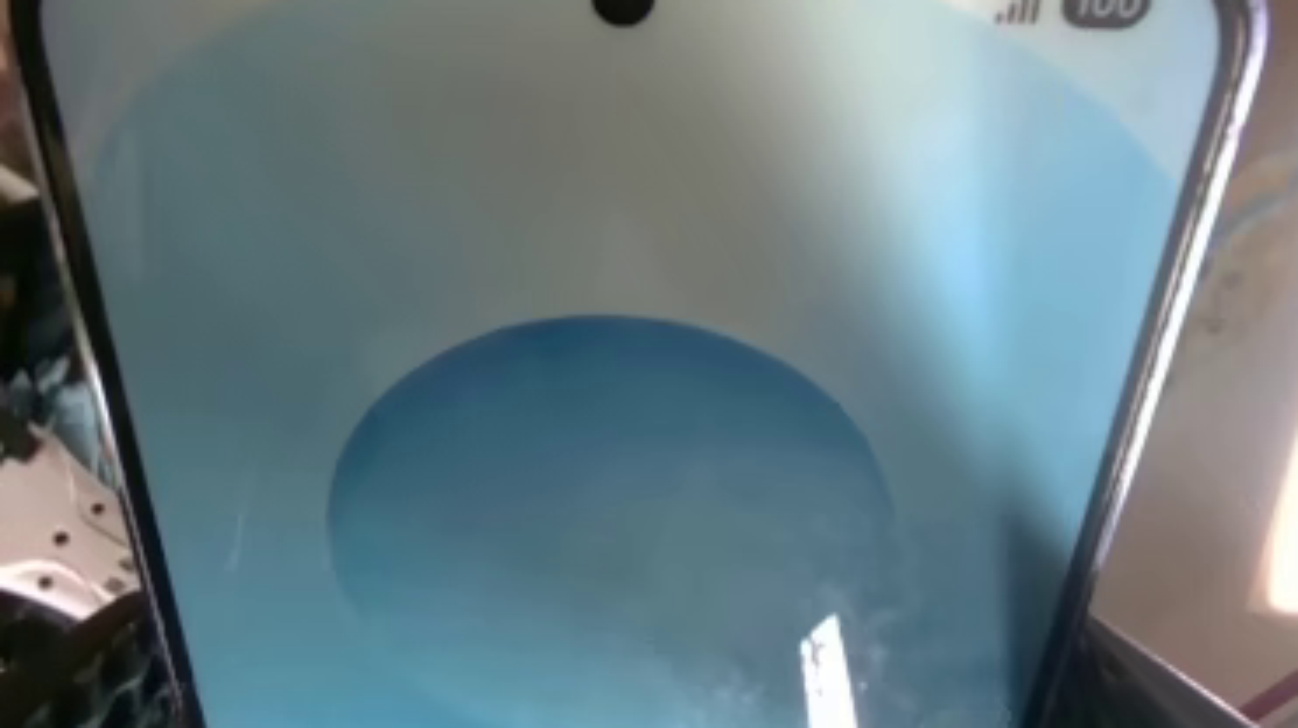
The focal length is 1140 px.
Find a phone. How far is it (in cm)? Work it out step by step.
Position in the image: (628, 208)
Endpoints: (96, 372), (1159, 372)
Span in pixels = 1159 - 96 = 1063 px
Physical span ≈ 7.3 cm
Distance from the camera = focal length * physical span / span in pixels = 1140 * 7.3 / 1063 = 7.8 cm
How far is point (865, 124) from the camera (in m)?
0.07
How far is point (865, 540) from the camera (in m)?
0.08
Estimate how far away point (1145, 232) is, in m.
0.07
